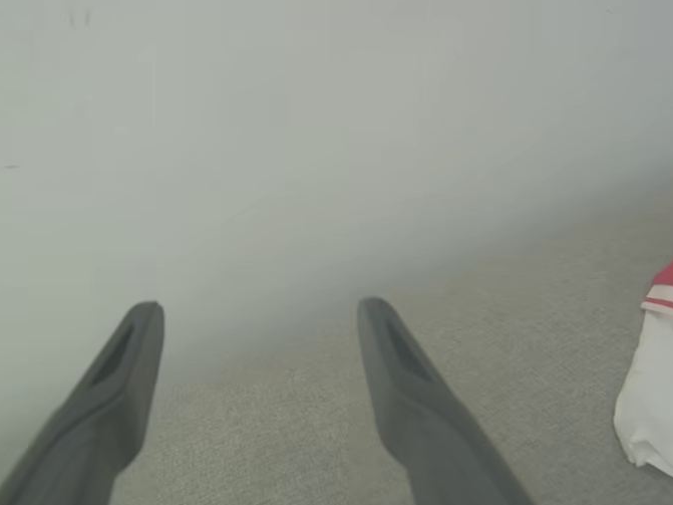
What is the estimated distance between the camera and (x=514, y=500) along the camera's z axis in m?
0.062

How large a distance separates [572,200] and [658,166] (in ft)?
0.452

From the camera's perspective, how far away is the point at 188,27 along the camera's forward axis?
414 millimetres

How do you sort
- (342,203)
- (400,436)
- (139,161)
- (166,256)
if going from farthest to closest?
(342,203) > (166,256) > (139,161) > (400,436)

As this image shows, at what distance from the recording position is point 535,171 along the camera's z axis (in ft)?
2.034

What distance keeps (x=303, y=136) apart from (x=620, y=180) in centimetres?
44.4

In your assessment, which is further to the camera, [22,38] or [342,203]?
[342,203]

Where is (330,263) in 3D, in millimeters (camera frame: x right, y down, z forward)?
(-9, 13, 565)

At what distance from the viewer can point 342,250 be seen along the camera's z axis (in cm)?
56.4

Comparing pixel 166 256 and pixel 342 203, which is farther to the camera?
pixel 342 203

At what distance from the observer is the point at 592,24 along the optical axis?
564mm

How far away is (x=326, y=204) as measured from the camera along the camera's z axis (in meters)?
0.532

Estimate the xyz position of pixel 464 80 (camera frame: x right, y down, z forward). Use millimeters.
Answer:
(130, -177, 533)

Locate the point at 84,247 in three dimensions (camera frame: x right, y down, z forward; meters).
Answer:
(-0.245, -0.006, 0.454)

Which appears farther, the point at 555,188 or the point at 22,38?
the point at 555,188

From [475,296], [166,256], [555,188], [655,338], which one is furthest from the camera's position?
[555,188]

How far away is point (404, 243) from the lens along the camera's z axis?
592 millimetres

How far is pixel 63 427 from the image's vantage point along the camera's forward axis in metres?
0.068

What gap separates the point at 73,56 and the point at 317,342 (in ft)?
1.009

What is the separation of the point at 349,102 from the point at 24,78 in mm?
290

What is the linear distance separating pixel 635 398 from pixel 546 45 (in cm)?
40.8

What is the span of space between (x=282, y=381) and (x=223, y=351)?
230 mm

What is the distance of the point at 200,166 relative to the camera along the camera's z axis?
465 mm
